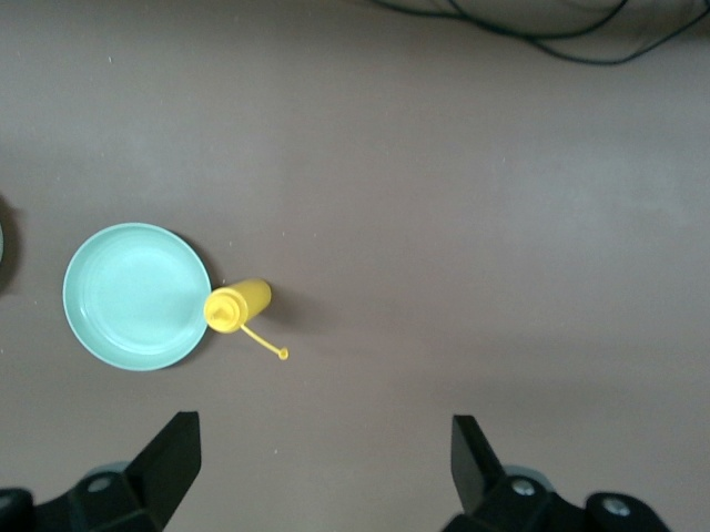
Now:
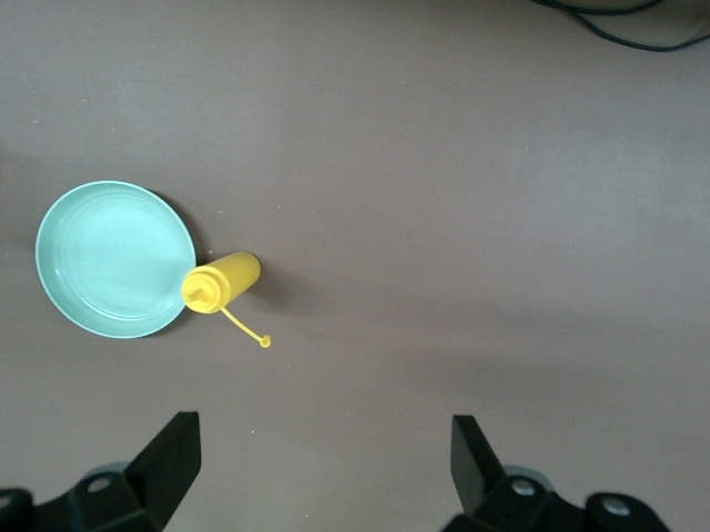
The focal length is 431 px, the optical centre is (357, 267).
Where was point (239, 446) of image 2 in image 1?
[263, 466]
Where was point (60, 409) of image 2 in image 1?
[90, 446]
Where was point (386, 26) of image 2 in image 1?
[366, 65]
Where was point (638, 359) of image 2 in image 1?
[634, 345]
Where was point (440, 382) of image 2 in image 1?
[450, 385]
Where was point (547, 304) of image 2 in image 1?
[541, 300]
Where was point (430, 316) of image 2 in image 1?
[434, 322]
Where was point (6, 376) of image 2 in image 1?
[37, 418]
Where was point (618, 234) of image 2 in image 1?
[598, 229]
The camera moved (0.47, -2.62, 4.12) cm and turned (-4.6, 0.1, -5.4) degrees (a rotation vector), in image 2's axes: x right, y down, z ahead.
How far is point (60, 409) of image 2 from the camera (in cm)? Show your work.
Match in image 1: (90, 446)
Lens distortion: small
Without the rotation = (90, 446) rotated by (4.6, -0.1, 5.4) degrees = (83, 382)
Parallax in y = 382 - 409 = -27 px
Pixels from centre = 382 - 267 = 115 px
Depth = (focal length * move down - pixels from centre * move ahead) / parallax = (431 * (-2.62) - 115 * 4.12) / (-27) = (-1129.22 - 473.8) / (-27) = -1603.02 / (-27) = 59.4 cm
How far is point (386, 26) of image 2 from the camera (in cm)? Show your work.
Match in image 1: (366, 65)
Lens distortion: small
Without the rotation = (366, 65) rotated by (4.6, -0.1, 5.4) degrees = (387, 23)
Parallax in y = 23 - 26 = -3 px, too small to triangulate
Depth by eye: about 50.4 cm
